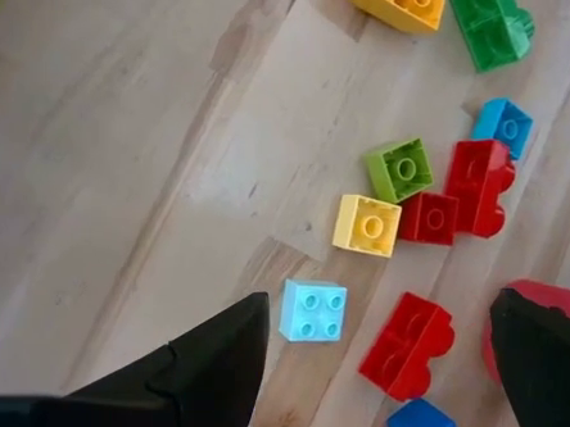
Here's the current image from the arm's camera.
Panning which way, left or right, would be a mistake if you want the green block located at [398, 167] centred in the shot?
Left.
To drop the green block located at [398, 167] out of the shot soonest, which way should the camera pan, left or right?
Left.
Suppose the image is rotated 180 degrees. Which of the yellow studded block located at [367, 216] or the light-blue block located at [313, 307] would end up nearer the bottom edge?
The yellow studded block.
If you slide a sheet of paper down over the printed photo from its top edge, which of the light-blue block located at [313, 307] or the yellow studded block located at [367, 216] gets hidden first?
The yellow studded block.
